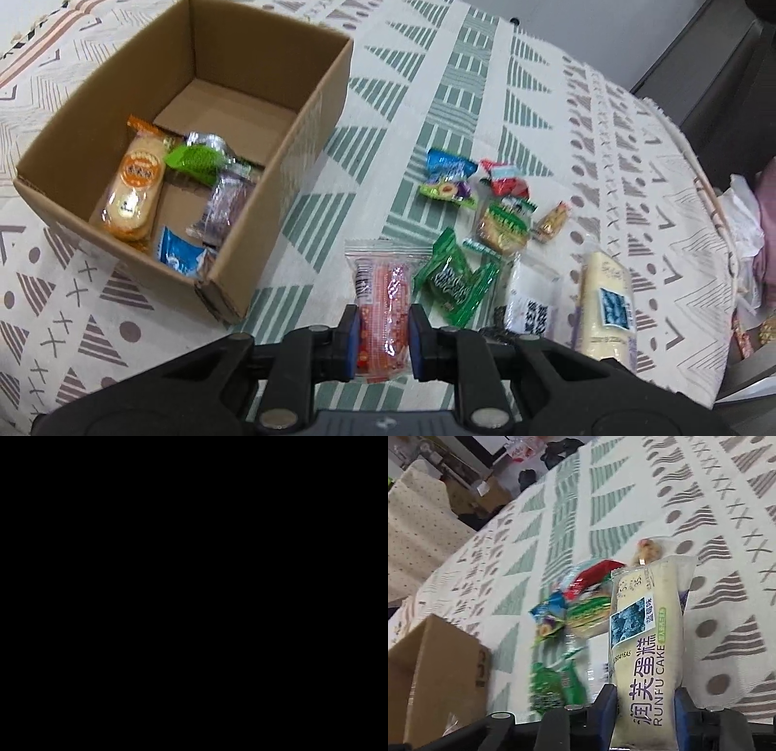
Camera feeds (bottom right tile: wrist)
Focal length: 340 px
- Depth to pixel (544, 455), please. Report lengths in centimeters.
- Approximately 209 centimeters.
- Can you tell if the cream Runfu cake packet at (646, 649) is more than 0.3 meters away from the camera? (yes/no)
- No
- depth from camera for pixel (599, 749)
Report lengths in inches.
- 4 inches from the camera.
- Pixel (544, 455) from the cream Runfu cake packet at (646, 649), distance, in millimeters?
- About 2190 millimeters apart.
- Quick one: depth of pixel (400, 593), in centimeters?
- Close to 102 centimeters.
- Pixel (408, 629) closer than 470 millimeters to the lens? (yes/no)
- No
